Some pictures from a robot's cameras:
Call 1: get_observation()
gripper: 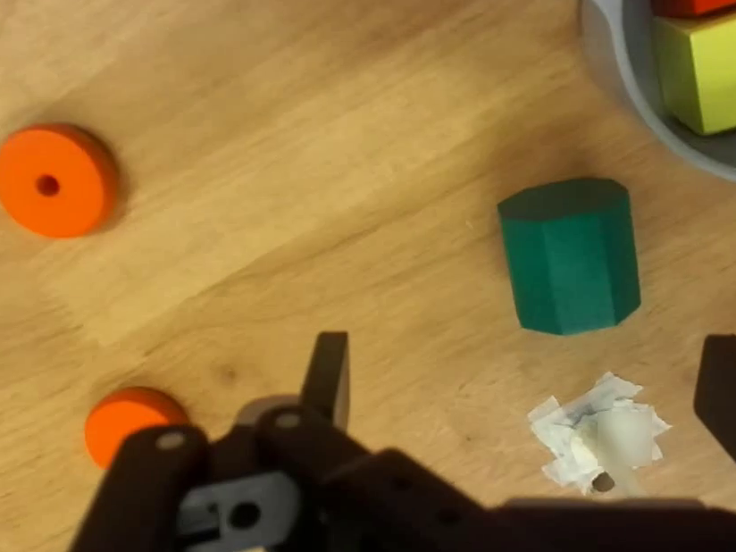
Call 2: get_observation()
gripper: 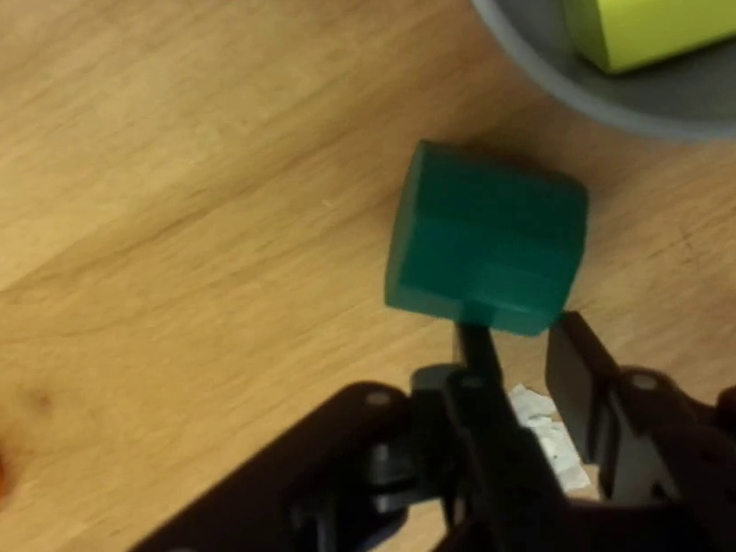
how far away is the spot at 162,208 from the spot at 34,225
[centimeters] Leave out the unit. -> 3.4
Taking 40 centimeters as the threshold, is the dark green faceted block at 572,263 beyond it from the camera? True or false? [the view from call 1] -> False
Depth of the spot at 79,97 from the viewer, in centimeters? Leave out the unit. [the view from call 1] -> 21.4
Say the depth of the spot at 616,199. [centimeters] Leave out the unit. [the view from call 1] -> 18.2
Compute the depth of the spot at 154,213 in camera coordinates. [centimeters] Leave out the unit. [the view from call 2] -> 17.2
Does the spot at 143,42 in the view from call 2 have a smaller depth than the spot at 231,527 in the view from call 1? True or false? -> False
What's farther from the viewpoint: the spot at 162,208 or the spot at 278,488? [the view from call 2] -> spot at 162,208
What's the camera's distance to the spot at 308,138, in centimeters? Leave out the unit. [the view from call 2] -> 16.3
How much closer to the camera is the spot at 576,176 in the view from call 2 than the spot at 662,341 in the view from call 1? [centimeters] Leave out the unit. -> 6.5
